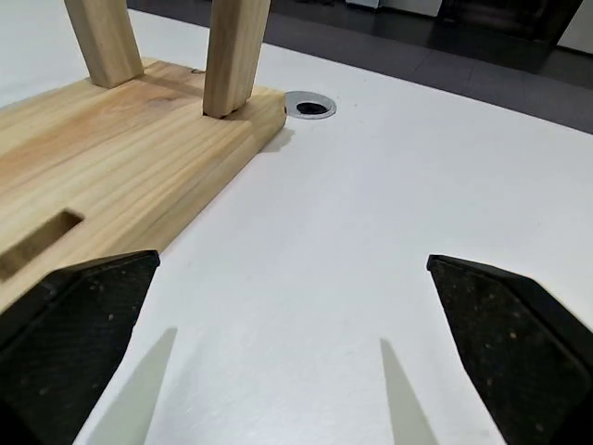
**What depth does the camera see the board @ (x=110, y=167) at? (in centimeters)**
14.5 centimeters

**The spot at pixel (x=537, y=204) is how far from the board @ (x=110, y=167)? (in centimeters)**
27.2 centimeters

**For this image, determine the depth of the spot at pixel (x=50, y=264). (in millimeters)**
107 millimeters

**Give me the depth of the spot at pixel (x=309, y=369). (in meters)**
0.112 meters

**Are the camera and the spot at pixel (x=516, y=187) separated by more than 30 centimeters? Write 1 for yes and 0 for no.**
0

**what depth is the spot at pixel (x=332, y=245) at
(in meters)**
0.156 meters

